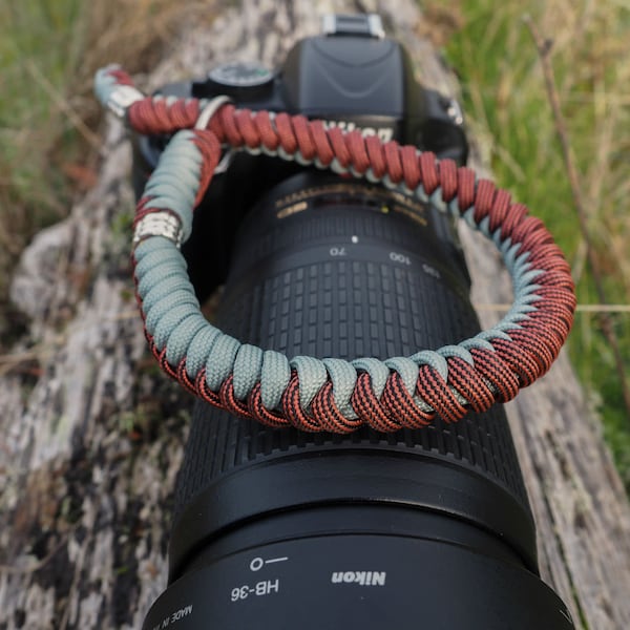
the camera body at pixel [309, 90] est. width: 10.4 centimeters
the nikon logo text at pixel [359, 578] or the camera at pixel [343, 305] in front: the nikon logo text
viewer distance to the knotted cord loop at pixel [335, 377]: 29.0 centimeters
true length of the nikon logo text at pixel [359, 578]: 1.2 centimeters
